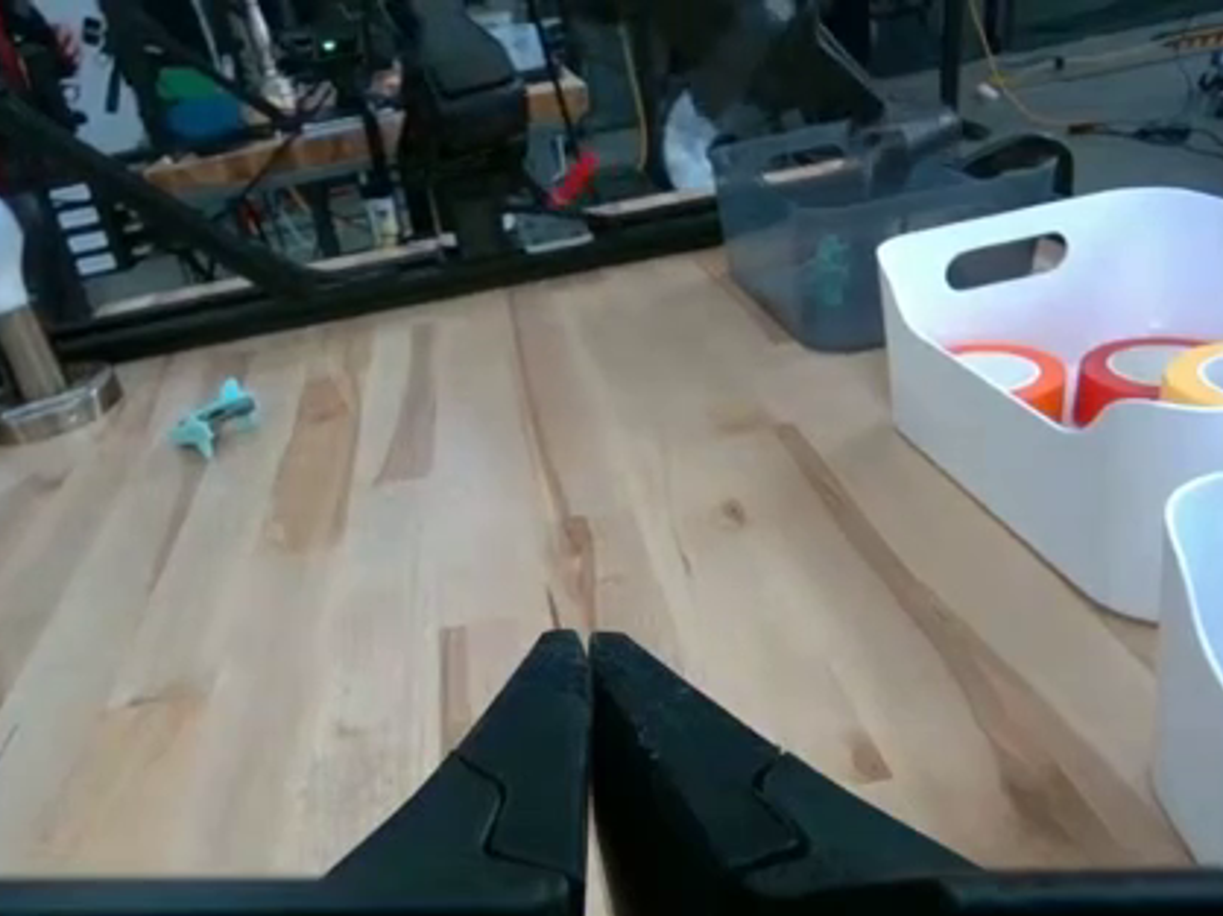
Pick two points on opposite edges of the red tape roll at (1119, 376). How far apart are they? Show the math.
Physical span ≈ 5.9 cm
Edge pixels: (1078, 392), (1206, 341)
Apparent span = √((1206 - 1078)² + (392 - 341)²) = 138 px
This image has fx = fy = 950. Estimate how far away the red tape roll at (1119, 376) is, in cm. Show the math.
Distance from the camera = focal length × physical span / apparent span = 950 × 5.9 / 138 = 40.6 cm
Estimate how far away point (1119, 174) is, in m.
2.993
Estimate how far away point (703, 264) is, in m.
0.679
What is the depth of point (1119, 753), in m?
0.263
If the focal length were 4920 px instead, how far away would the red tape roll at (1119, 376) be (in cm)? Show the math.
Distance from the camera = focal length × physical span / apparent span = 4920 × 5.9 / 138 = 210.3 cm
